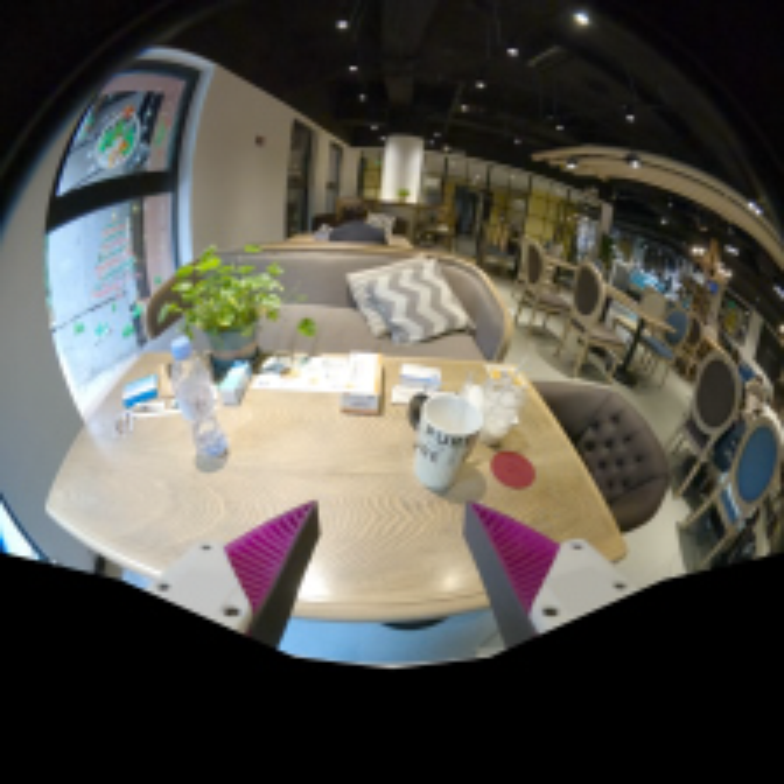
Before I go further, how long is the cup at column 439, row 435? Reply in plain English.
It's 14.8 cm long.

